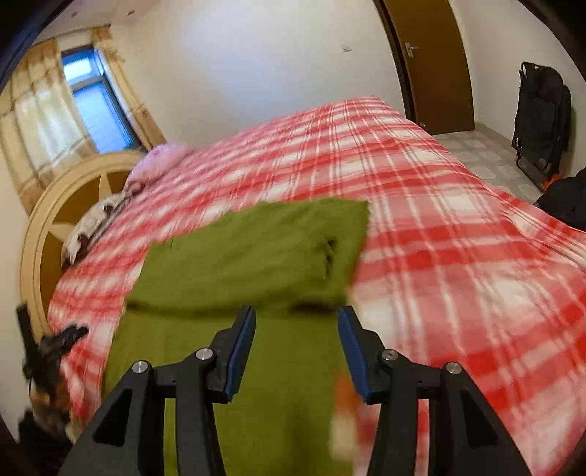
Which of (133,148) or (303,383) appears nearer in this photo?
(303,383)

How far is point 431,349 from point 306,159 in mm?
535

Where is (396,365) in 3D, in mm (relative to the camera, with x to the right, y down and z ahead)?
(38, 42, 69)

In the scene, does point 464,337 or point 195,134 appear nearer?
point 464,337

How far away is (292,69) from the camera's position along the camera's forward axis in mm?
1656

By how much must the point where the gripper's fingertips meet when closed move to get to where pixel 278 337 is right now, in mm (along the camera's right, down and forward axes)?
(-17, 57, 100)

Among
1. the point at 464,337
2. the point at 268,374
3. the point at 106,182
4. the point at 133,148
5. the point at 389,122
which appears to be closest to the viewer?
the point at 464,337

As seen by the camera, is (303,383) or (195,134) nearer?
(303,383)

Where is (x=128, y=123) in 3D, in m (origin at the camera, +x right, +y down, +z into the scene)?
(-1.631, -1.259, 1.522)

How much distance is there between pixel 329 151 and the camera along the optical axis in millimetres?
563

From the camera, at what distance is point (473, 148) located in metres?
1.48

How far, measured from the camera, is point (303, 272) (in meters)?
0.26

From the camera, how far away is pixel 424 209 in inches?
11.66

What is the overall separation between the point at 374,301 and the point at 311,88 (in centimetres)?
225.0

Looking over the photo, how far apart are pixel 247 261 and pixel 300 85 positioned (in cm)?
216.5

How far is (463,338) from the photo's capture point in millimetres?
156

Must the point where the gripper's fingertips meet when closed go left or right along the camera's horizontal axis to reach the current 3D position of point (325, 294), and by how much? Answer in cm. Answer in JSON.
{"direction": "right", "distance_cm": 3.3}

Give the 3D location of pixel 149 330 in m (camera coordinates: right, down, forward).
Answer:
(-0.234, 0.131, 0.299)

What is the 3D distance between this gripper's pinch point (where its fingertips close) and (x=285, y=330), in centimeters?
11.5

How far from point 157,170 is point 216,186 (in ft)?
3.27

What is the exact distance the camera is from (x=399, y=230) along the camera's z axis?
0.939ft

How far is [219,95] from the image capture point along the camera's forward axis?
1.85 m

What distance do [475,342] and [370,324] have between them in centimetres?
11.3

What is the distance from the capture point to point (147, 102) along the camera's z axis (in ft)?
5.58

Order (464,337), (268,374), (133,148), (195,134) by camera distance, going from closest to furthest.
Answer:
(464,337) < (268,374) < (133,148) < (195,134)

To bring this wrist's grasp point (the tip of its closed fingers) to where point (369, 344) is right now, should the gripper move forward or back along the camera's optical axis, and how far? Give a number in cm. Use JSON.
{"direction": "back", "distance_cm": 4.5}

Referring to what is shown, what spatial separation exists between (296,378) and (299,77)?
2347 mm
